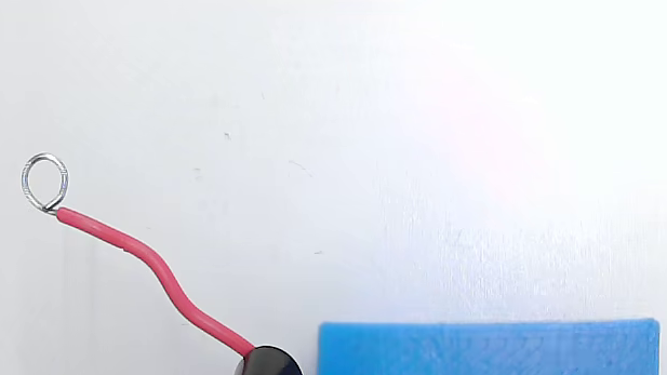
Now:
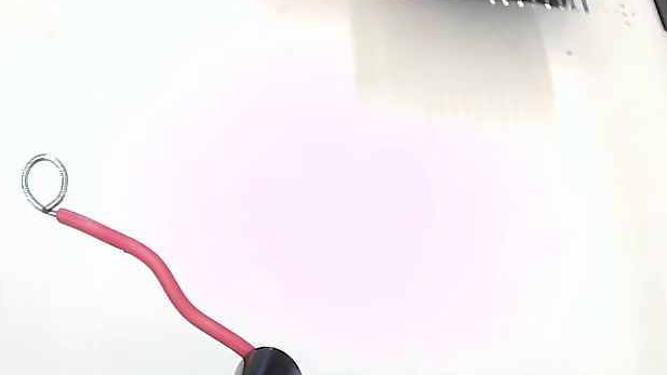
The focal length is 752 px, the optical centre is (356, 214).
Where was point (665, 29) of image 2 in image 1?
out of view
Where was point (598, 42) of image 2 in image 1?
out of view
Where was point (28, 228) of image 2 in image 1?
[530, 276]
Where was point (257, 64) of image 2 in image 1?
out of view
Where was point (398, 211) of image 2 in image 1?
out of view
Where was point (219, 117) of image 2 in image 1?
out of view
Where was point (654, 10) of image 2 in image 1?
out of view
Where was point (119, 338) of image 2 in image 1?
out of view
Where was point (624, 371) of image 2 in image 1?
out of view
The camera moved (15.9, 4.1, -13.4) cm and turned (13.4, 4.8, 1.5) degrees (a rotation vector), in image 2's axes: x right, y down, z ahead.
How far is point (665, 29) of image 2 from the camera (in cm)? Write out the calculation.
Match in image 1: out of view, so can't triangulate
Depth by eye ≈ 35.9 cm
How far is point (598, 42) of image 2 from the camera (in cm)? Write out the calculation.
Match in image 1: out of view, so can't triangulate
Depth by eye ≈ 34.7 cm
